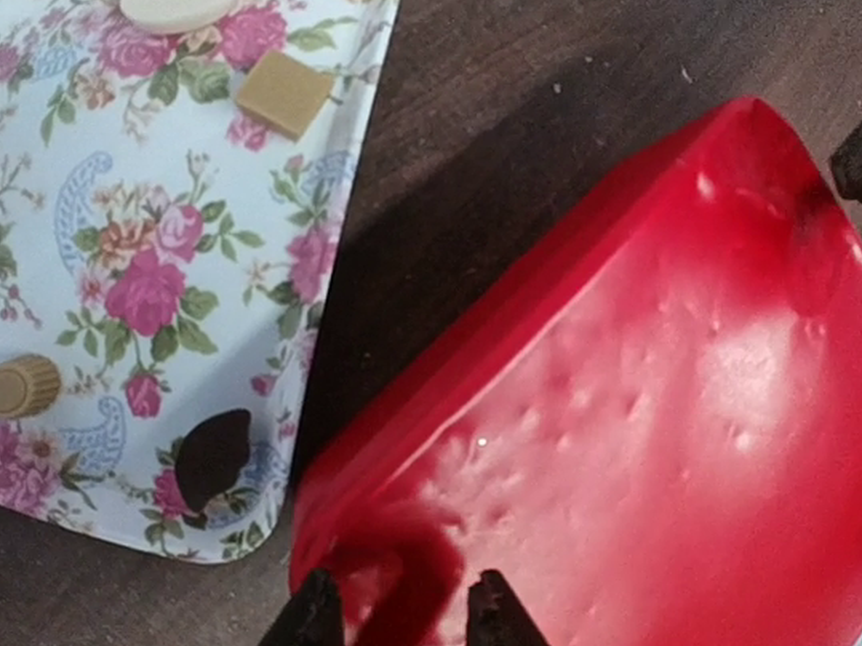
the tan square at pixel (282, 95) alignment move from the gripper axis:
left by 3.5 cm, up by 8.5 cm
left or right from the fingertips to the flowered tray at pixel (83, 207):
left
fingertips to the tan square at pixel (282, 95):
13.1 cm
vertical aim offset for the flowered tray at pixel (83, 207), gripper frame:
up by 5.7 cm
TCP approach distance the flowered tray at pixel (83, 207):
8.5 cm
